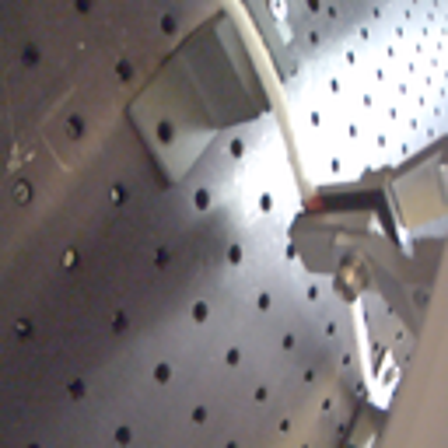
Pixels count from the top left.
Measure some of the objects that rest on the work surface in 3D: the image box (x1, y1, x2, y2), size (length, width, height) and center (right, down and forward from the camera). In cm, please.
- gray metal bracket: [130, 14, 266, 182]; [3.4, 2.9, 2.9]; [-1.0, -3.1, 12.7] cm

